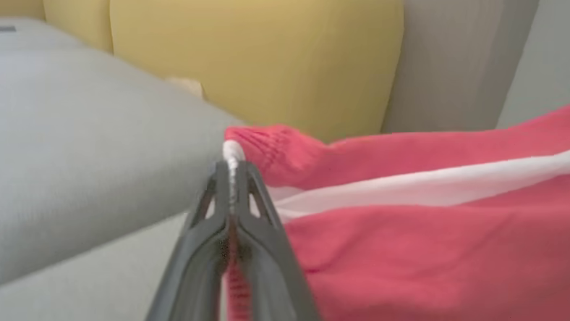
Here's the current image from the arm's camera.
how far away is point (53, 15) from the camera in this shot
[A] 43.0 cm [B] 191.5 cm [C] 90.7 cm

B

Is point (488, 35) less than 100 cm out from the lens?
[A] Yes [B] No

A

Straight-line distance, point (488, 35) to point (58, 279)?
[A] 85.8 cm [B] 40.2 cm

A

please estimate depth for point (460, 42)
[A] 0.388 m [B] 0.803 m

B

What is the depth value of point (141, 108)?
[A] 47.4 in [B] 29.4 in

B

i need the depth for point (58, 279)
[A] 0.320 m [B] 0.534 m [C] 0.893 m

A

